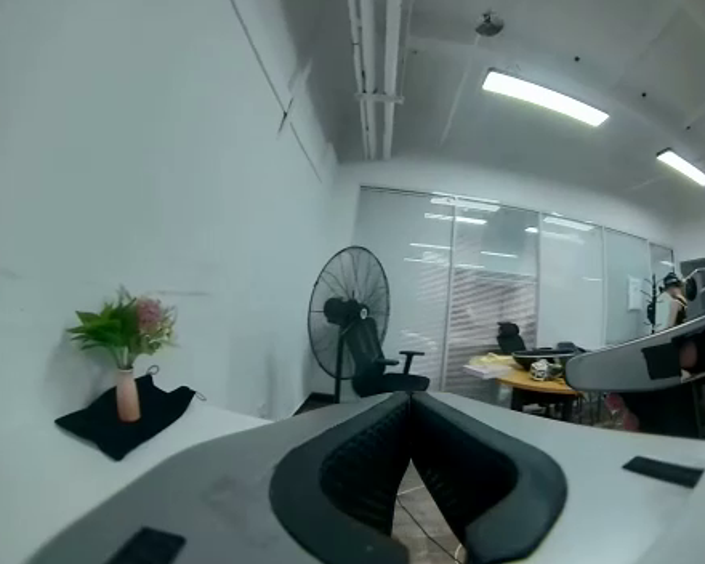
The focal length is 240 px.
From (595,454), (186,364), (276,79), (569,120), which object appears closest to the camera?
(595,454)

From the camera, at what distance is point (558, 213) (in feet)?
7.238

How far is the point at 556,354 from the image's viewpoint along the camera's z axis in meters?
1.084

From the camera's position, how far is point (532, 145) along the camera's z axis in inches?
91.36

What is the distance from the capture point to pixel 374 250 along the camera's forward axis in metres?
2.519

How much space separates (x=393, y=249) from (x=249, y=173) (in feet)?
5.512

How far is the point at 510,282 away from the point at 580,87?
2364 mm

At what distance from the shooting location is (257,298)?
1349 millimetres

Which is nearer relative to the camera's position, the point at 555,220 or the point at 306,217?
the point at 306,217

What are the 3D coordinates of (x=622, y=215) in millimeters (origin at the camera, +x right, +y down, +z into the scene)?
(3694, -935, 2029)

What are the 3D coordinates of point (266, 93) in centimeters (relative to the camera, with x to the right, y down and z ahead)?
(-47.9, -94.7, 105.6)

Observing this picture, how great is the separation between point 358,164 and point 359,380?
225.3 cm

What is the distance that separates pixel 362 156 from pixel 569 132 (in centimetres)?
271.3

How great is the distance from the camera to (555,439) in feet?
0.146

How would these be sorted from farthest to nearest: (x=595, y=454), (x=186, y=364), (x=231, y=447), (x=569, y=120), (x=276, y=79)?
(x=569, y=120) > (x=276, y=79) > (x=186, y=364) > (x=231, y=447) > (x=595, y=454)

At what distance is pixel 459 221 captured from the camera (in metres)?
2.426

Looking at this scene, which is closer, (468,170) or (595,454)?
(595,454)

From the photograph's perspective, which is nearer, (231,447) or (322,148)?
(231,447)

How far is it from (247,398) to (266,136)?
1.389m

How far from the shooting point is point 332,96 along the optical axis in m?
2.038

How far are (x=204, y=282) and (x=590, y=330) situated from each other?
143.09 inches

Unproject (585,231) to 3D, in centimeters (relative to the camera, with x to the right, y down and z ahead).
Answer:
(290.3, -64.1, 215.7)

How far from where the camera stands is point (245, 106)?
0.942 meters
